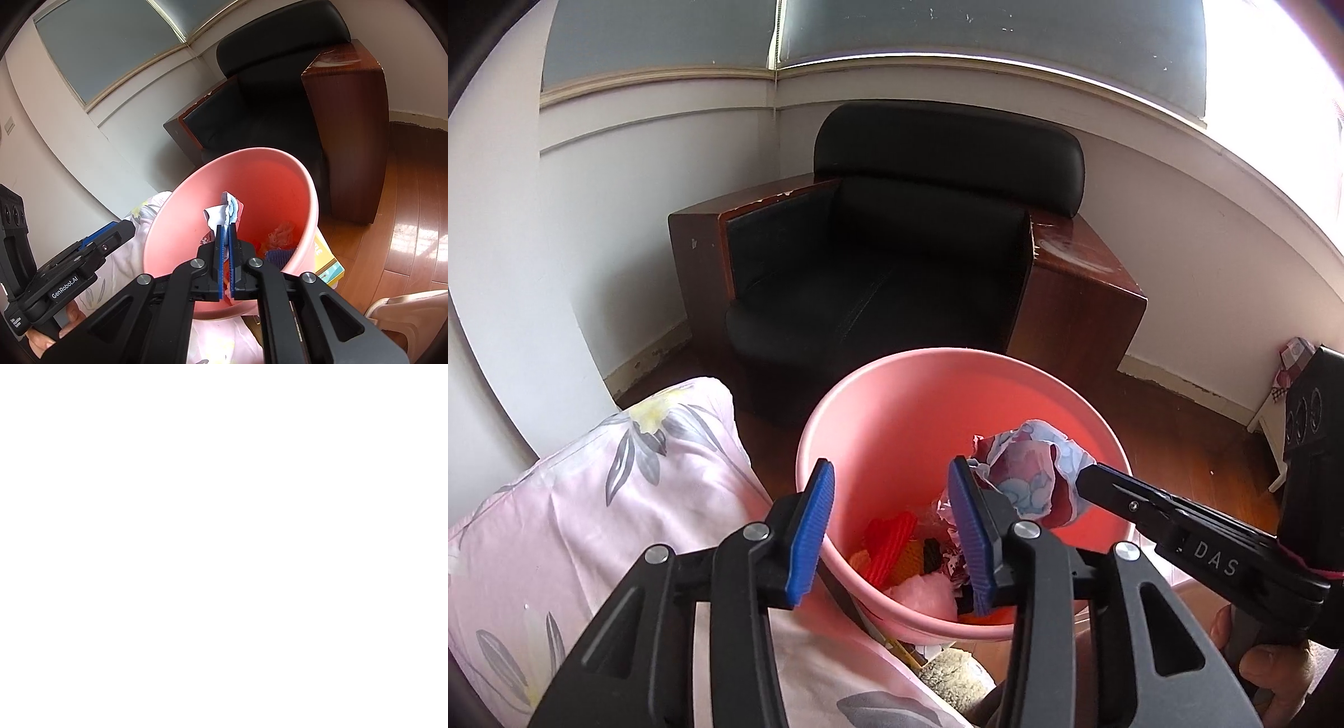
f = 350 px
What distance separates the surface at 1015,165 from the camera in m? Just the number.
0.749
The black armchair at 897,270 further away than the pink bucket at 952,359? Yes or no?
yes
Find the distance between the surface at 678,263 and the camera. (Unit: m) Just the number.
0.635
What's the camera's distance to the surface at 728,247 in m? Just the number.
0.586
